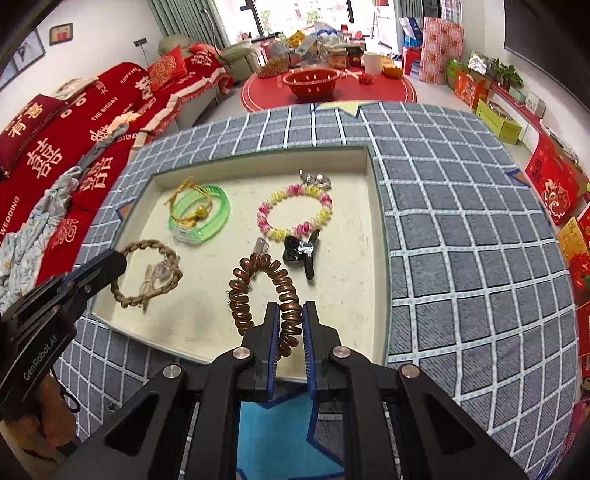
In this photo, of the spot at (266, 388) and the spot at (434, 317), the more distant one is the spot at (434, 317).
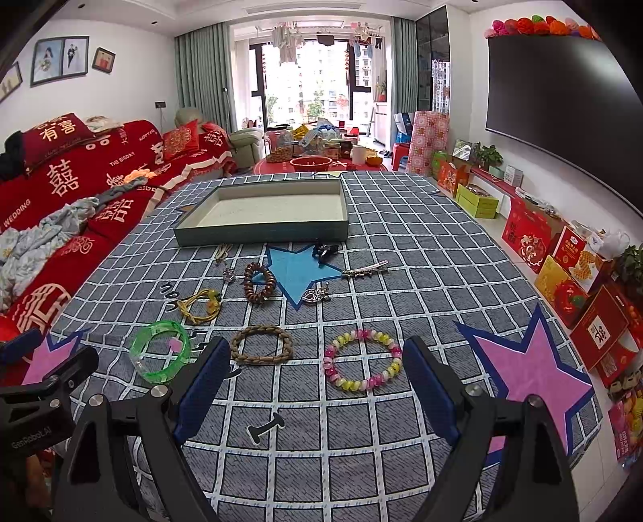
In this photo, of the spot at (349, 105) and the spot at (447, 271), the more distant one is the spot at (349, 105).
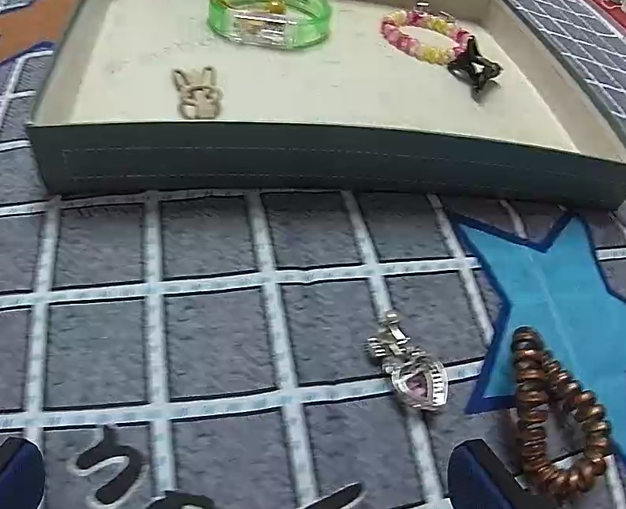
In this photo, of the spot at (590, 28) and the spot at (333, 478), the more distant one is the spot at (590, 28).
